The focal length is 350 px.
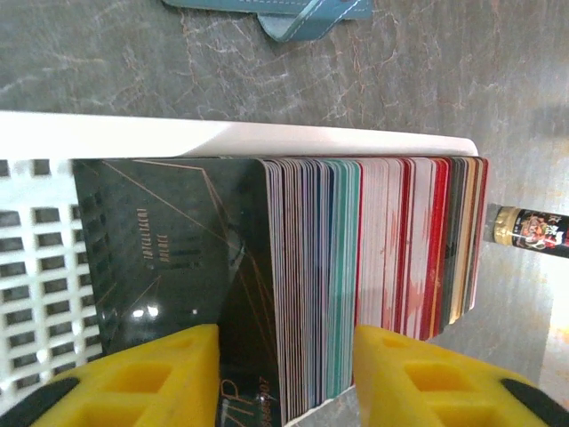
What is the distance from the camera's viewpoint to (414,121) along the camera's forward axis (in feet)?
0.71

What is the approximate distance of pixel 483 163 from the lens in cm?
17.1

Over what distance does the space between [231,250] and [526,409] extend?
6.4 cm

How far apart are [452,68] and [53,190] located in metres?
0.24

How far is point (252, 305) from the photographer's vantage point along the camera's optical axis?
9.1cm

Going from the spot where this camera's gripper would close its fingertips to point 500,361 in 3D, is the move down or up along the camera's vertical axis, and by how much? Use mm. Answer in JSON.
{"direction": "down", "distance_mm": 149}

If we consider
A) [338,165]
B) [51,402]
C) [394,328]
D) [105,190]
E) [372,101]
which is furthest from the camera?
[372,101]

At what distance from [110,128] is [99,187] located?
0.052ft

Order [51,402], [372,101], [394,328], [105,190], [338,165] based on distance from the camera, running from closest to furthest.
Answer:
[51,402] → [105,190] → [338,165] → [394,328] → [372,101]

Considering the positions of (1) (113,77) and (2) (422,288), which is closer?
(1) (113,77)

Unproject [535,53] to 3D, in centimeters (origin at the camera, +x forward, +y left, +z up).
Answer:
(31.8, -22.9, 14.5)

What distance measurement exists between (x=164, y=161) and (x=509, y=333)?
0.48 meters

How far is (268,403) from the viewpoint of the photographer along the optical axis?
0.10 metres

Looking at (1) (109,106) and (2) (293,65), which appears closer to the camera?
(1) (109,106)

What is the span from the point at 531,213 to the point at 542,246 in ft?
0.10

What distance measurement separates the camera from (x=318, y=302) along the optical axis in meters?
0.11

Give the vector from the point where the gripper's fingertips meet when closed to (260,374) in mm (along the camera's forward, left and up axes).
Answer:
(1, 8, -9)

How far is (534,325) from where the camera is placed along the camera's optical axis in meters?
0.49

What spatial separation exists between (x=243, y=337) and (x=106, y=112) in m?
0.08

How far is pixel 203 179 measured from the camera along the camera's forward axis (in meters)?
0.08

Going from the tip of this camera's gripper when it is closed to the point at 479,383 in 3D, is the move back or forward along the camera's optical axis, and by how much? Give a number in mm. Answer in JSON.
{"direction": "back", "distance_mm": 31}

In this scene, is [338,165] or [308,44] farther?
[308,44]

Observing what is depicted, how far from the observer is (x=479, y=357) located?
0.37m

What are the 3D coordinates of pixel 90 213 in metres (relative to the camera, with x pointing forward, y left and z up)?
(0.083, 0.048, -0.001)

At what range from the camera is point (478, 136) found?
27.6 cm

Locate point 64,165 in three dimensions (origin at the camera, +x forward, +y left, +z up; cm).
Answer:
(8.4, 5.4, 1.1)

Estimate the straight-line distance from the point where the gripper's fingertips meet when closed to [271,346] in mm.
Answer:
5
